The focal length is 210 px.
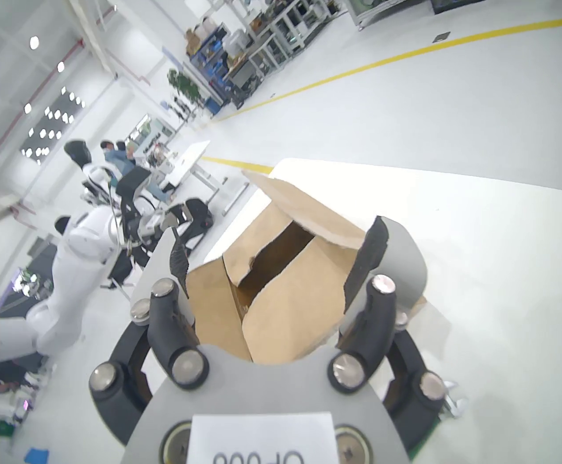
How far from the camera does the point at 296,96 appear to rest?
2844 mm

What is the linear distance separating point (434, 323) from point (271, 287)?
0.256 metres

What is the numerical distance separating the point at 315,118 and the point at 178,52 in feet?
13.775

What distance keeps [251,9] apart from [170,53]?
193.7cm

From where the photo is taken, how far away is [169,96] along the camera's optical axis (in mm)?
5233

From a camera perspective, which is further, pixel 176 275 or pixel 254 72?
pixel 254 72

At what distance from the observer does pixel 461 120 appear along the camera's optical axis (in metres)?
1.146

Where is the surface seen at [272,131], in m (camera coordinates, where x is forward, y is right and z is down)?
(2.755, -0.127, -1.354)

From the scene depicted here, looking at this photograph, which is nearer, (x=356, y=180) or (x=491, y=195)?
(x=491, y=195)

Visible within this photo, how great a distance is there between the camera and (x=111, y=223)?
398 millimetres

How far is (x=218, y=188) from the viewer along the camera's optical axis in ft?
8.558

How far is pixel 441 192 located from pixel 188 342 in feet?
1.627

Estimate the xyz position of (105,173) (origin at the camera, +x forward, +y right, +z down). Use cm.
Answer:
(170.1, -152.6, -50.3)

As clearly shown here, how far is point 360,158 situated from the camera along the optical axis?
59.88 inches

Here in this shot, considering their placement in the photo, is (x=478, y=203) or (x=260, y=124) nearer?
(x=478, y=203)

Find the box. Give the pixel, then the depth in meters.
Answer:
(282,281), 0.326 meters

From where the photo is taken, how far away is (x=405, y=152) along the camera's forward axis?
1296 millimetres

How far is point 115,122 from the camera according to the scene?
201.00 inches
